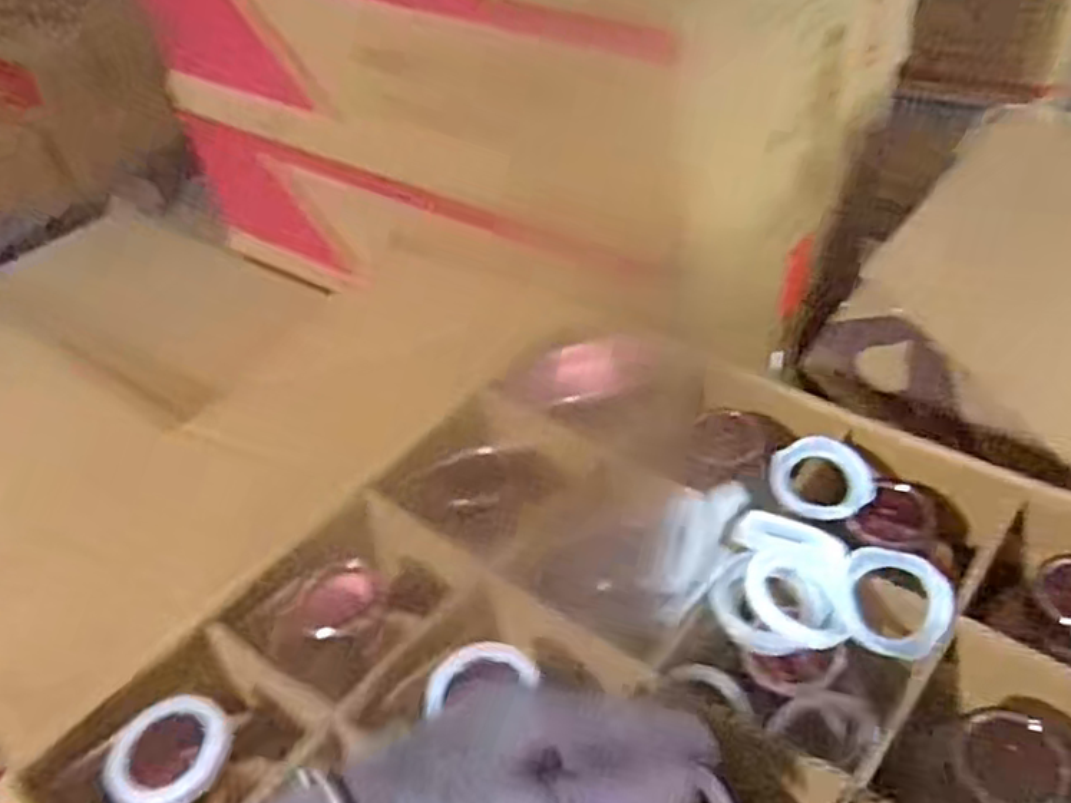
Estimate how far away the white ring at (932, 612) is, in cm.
50.1
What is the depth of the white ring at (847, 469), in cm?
58.3
